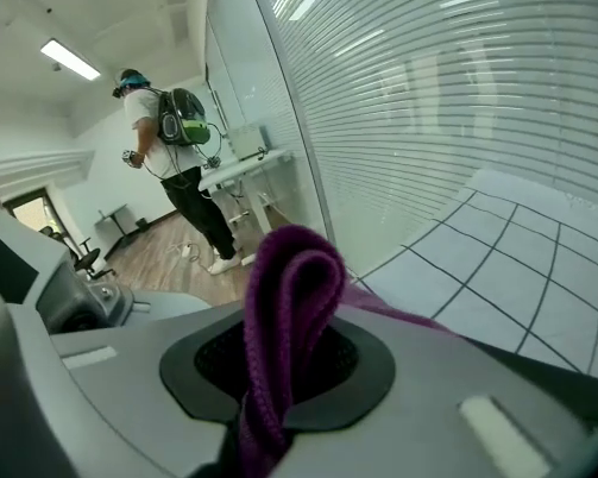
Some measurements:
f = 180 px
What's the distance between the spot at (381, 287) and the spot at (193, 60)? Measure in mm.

4368 millimeters

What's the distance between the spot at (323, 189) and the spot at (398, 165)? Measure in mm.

502 millimeters

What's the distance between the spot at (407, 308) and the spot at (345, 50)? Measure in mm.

652 millimeters

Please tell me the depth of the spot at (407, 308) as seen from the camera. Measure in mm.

138 millimeters

